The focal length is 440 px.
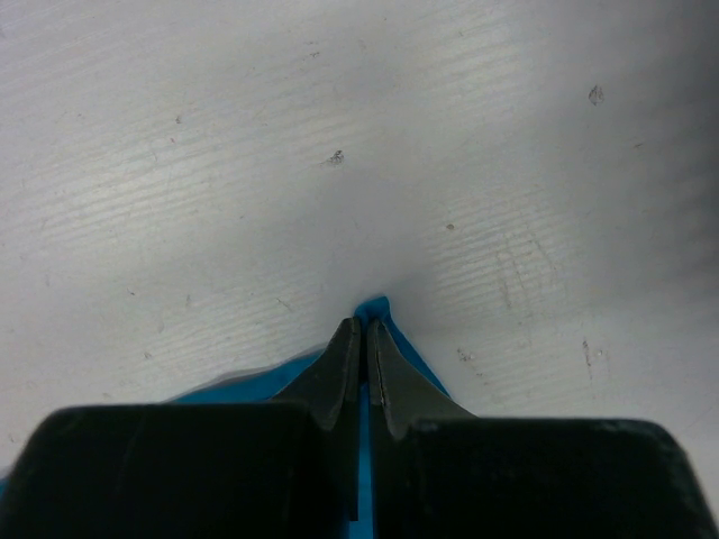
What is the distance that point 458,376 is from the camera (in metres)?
0.160

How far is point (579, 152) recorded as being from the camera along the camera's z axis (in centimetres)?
13.0

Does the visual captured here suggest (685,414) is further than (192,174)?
Yes

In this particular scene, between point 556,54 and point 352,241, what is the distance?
3.12 inches

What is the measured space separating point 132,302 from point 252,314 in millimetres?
42

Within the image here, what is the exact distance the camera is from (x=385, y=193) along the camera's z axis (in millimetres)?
136

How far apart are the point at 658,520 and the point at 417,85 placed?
119 mm

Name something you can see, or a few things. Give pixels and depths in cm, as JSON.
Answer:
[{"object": "scuffed white tabletop", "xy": [338, 135], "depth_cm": 13.0}, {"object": "teal fabric", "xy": [261, 384], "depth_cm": 16.3}]

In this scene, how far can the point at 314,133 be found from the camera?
130 millimetres

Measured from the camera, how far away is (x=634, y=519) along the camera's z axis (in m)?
0.029

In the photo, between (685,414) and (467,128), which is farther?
(685,414)

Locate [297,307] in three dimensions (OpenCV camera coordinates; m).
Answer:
(-0.024, 0.010, 0.151)

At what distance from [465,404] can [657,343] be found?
70 mm

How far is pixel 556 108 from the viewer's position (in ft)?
0.414

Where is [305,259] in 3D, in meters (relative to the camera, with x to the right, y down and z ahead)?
(-0.021, -0.005, 0.145)

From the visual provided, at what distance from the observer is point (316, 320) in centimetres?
15.3

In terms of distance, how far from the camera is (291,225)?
0.462 feet
